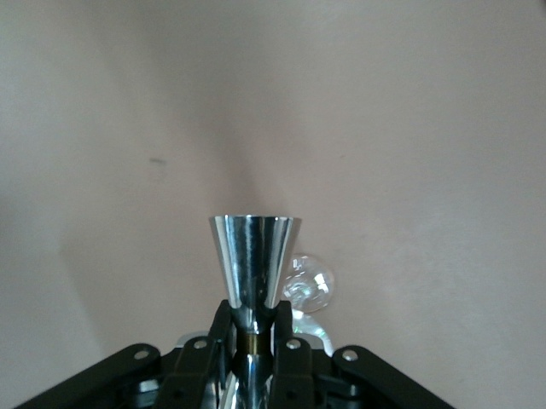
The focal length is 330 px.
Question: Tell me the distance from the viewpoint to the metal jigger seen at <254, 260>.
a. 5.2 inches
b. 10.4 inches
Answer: a. 5.2 inches

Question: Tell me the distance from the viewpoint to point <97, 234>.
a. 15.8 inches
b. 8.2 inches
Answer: a. 15.8 inches

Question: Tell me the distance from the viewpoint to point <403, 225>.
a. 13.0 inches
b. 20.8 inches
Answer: a. 13.0 inches

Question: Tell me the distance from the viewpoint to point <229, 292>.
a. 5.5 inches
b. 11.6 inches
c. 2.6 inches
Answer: a. 5.5 inches

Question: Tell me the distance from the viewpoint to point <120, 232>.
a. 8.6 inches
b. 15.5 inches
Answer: b. 15.5 inches

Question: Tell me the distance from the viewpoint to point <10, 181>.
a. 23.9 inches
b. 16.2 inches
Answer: b. 16.2 inches

